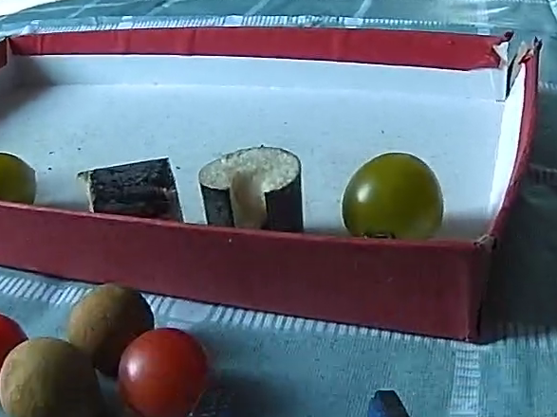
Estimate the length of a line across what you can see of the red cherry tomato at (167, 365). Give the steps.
True size ≈ 2.5 cm
Edge pixels: (136, 412), (189, 333)
Apparent size = √((189 - 136)² + (412 - 333)²) = 95 px
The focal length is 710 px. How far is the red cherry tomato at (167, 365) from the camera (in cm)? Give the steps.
Distance from the camera = focal length × true size / apparent size = 710 × 2.5 / 95 = 18.7 cm
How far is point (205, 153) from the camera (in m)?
0.33
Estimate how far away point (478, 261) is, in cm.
19.3
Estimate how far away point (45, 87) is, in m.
0.43
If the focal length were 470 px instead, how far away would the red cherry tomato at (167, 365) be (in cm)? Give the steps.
Distance from the camera = focal length × true size / apparent size = 470 × 2.5 / 95 = 12.4 cm
